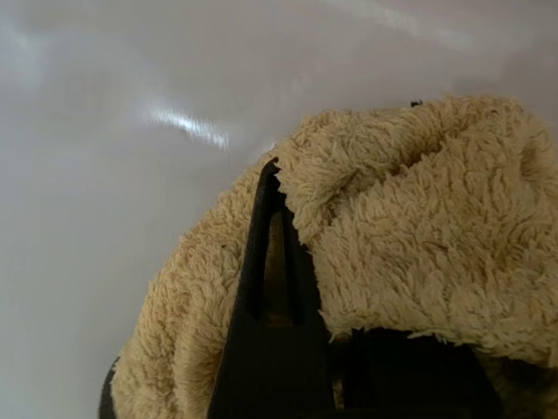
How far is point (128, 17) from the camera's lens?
0.12 metres

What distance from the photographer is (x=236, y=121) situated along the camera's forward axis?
0.425 ft

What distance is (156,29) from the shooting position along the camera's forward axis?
0.13 m

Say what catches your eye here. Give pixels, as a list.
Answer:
- towel (463, 234)

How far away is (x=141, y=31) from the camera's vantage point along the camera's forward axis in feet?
0.41

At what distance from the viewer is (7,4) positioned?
12.2 cm

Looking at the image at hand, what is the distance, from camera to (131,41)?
12.6 cm

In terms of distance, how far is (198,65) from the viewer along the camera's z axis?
5.03 inches
